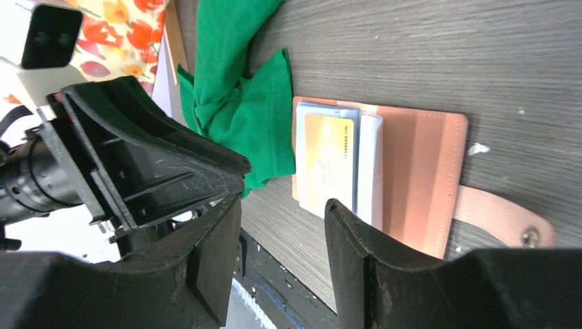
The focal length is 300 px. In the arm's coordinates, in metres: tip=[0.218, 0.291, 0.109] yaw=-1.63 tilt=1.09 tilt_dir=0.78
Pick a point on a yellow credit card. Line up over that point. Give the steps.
Yellow credit card: at (328, 130)
Where the gripper would land: (396, 175)
Offset right in the image ≈ -0.059 m
Offset up in the image ≈ 0.026 m
Image right, in the arm's axes = (cos(yaw), sin(yaw)) = (cos(-1.63), sin(-1.63)) = (-0.059, -0.998)
Image up, in the arm's axes = (-sin(yaw), cos(yaw)) = (0.998, -0.059)
Move = offset right · image right + offset up · image up = -0.059 · (-0.059, -0.998) + 0.026 · (0.998, -0.059) = (0.029, 0.057) m
Target = tip + move = (0.218, 0.291) + (0.029, 0.057) = (0.247, 0.348) m
Length of the move = √(0.029² + 0.057²) = 0.064 m
Lined up to begin with (within 0.02 m)? 0.064 ≥ 0.02, so no
